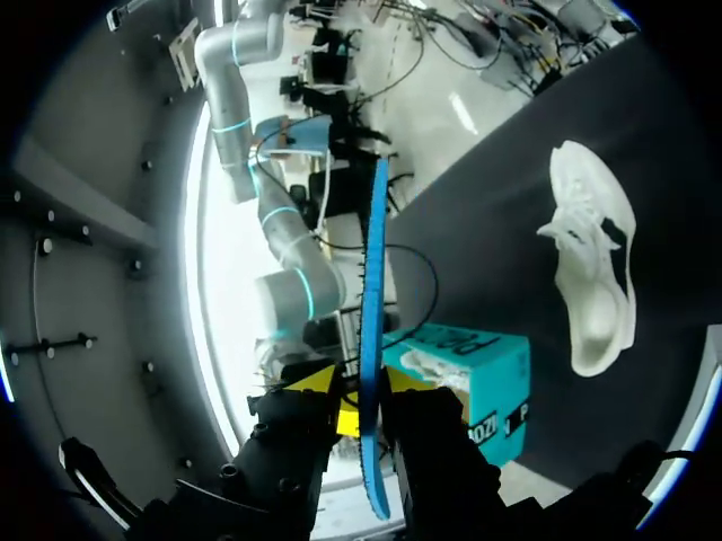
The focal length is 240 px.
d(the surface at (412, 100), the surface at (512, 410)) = 7.7 ft.
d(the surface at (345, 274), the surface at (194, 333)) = 6.9 ft.
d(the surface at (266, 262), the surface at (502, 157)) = 10.0 ft.
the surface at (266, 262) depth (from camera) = 9.8 ft.
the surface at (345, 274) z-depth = 10.5 ft.
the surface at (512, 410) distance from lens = 1.1 ft.
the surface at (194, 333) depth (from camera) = 7.4 ft.
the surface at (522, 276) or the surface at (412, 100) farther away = The surface at (412, 100).
